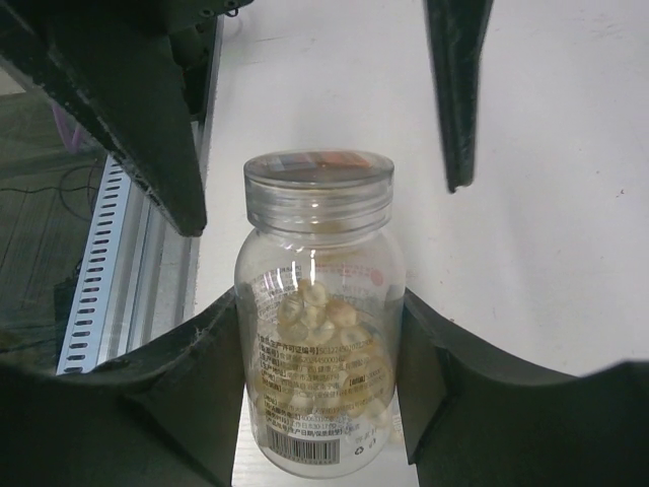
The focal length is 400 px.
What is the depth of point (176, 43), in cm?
46.7
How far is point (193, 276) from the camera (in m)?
0.385
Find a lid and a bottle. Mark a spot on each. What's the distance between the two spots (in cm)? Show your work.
Lid: at (311, 193), depth ~ 8.9 cm
Bottle: at (320, 271), depth ~ 9.7 cm
Offset in the image plane ~ 1.8 cm
Depth offset = 9.7 - 8.9 = 0.8 cm
Straight-line distance = sqrt(offset in the image plane**2 + depth offset**2) = sqrt(1.8**2 + 0.8**2) = 2.0 cm
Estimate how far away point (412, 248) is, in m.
0.368
